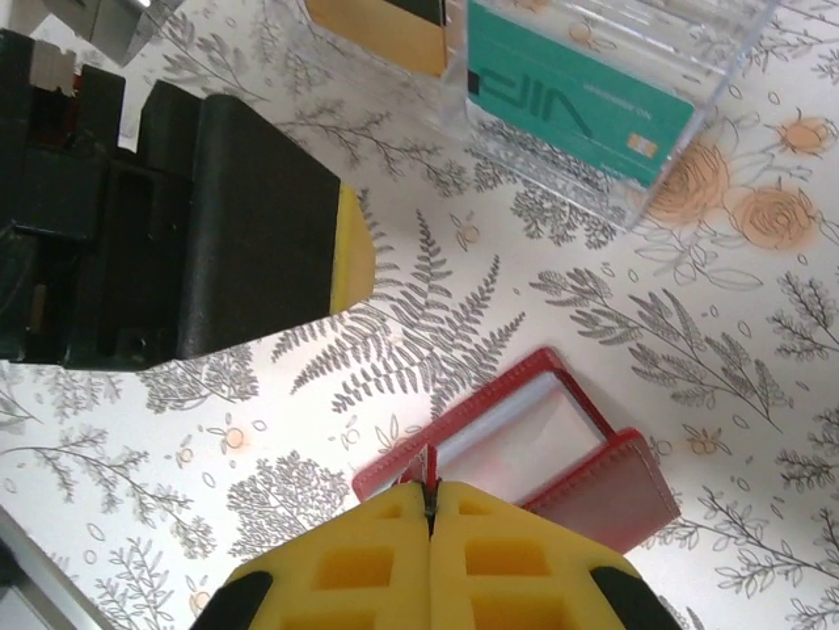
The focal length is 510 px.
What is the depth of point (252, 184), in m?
0.116
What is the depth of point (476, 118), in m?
0.241
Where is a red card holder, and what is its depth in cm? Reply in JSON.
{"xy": [528, 439], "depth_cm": 21.2}
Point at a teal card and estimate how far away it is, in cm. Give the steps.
Pixel: (604, 117)
Opposite edges: (469, 52), (672, 149)
Size in pixels = √((672 − 469)² + (149 − 52)²) = 225 px
True size ≈ 9.1 cm
Depth = focal length × true size ÷ size in pixels = 510 × 9.1 ÷ 225 = 20.6 cm
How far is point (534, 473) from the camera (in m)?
0.209
